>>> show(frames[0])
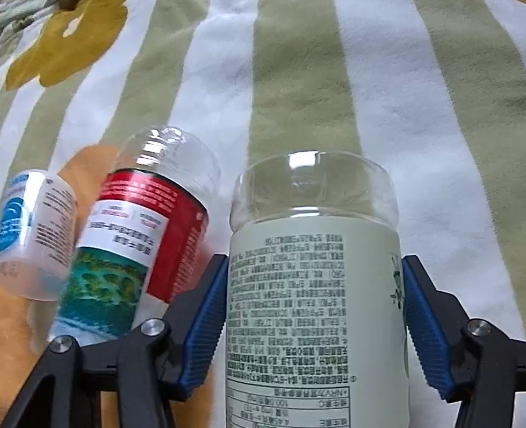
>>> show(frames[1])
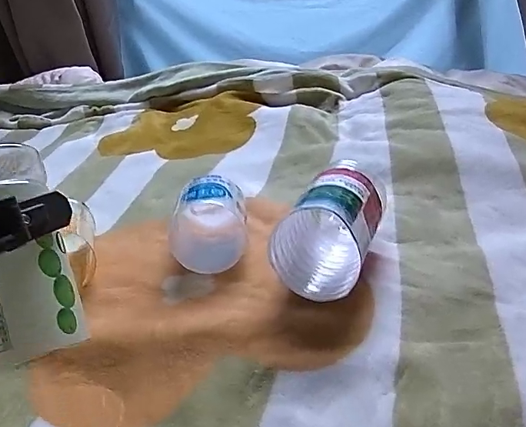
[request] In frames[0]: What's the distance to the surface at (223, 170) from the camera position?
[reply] around 213 mm
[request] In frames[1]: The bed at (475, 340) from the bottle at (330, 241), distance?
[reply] around 109 mm
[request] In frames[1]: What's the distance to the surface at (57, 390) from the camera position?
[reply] around 257 mm
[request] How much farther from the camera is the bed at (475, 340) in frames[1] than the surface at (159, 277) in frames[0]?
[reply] 127 mm
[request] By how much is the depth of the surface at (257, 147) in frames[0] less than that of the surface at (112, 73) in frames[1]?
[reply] 1005 mm
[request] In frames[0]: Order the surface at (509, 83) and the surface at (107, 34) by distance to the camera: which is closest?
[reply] the surface at (509, 83)
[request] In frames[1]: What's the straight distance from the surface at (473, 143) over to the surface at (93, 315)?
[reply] around 434 mm
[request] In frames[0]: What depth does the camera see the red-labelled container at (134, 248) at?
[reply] around 131 mm
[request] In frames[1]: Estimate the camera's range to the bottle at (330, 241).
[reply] around 287 mm
